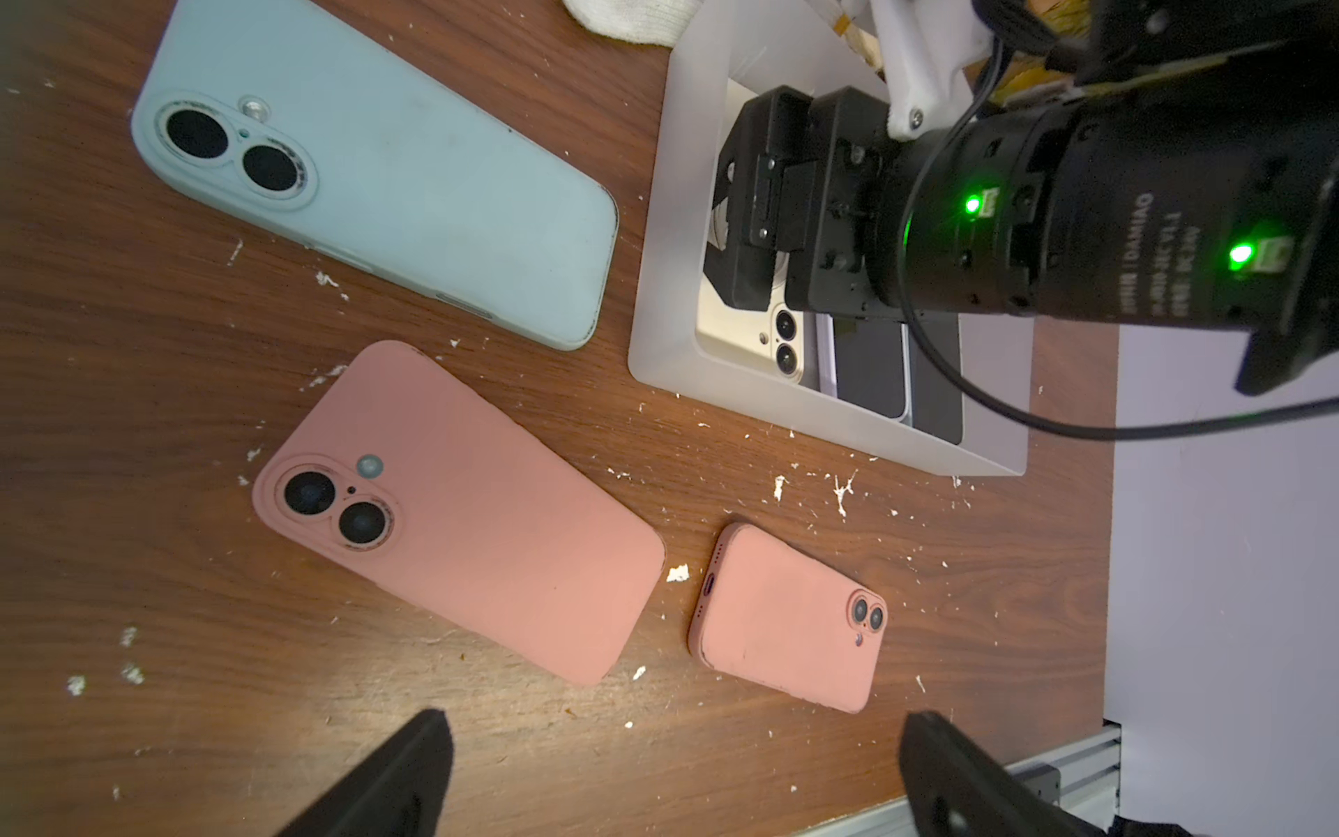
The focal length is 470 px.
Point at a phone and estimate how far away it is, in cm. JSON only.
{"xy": [286, 123], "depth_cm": 16.0}
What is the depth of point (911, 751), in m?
0.09
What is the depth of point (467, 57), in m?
0.20
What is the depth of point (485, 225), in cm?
19.2
